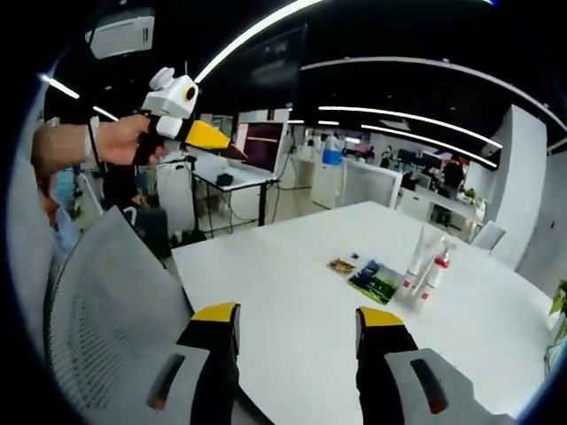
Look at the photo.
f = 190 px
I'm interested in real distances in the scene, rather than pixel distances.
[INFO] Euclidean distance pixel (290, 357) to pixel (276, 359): 21 mm
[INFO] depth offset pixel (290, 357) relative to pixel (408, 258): -315 mm
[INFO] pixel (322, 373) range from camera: 213 mm
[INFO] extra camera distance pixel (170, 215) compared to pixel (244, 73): 826 mm
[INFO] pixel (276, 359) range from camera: 230 mm
